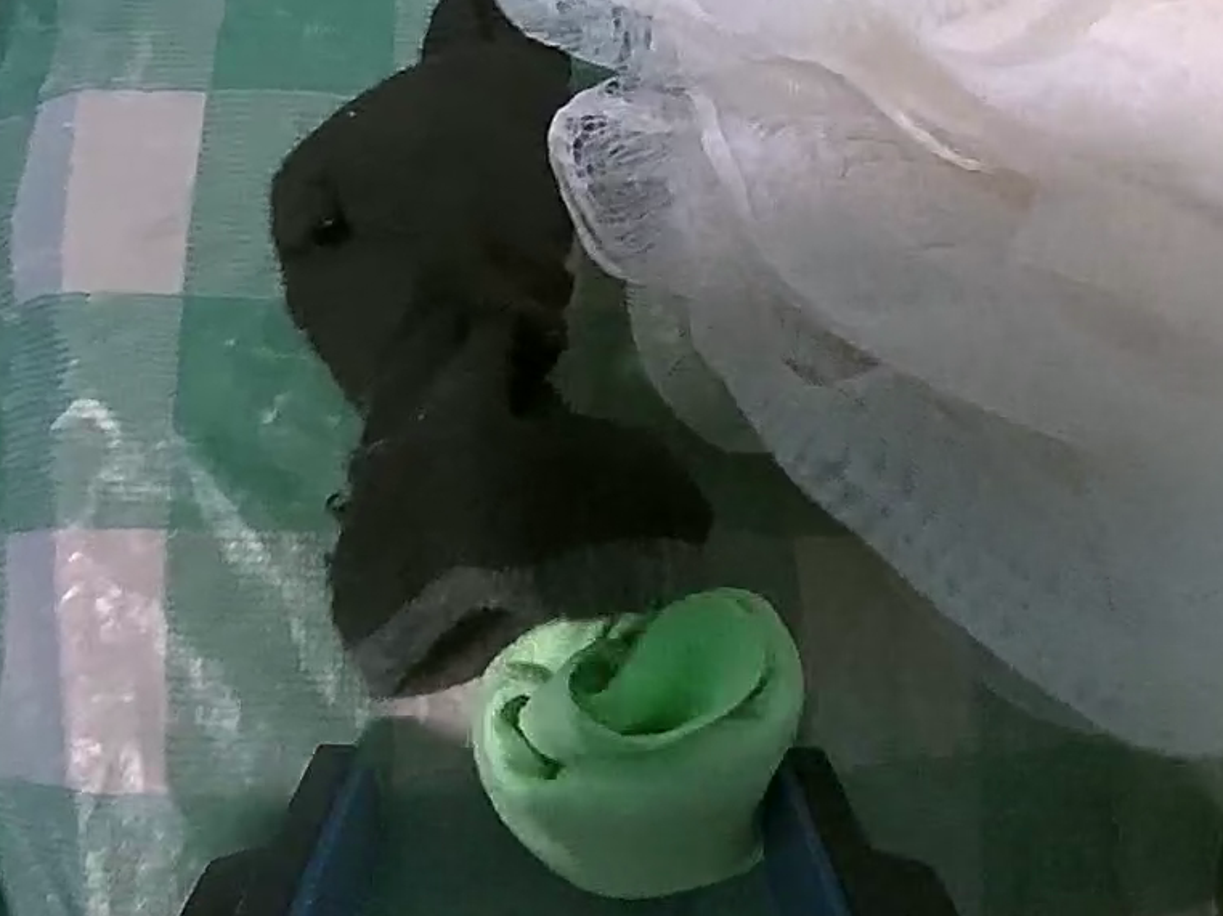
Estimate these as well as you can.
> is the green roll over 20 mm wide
yep
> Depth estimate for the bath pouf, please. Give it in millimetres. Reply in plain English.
I'd say 54 mm.
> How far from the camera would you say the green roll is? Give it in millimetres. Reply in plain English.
Depth: 106 mm.
